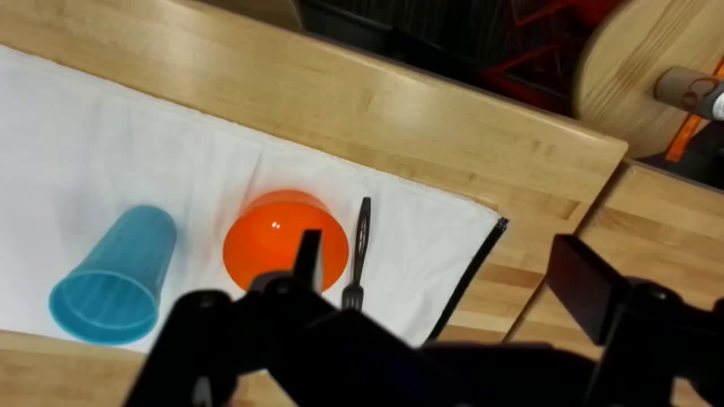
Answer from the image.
From the white cloth at [418, 249], how far is the blue tumbler at [127, 254]? Reply in plain English.
My estimate is 11.1 in.

How far into the scene is the spot at [528, 128], counting from the camera? Reply in plain English.
I'd say 16.2 in.

Which has the lower depth value, the black fork at [358, 260] or the spot at [87, 73]? Reply in plain English.
Pretty sure it's the spot at [87, 73].

Range to the counter at [367, 130]? Reply in plain English.
15.6 in, roughly.

what is distance between the black fork at [358, 260] and the orange bowl at [266, 243]
Reply in plain English.
Close to 4.0 in.

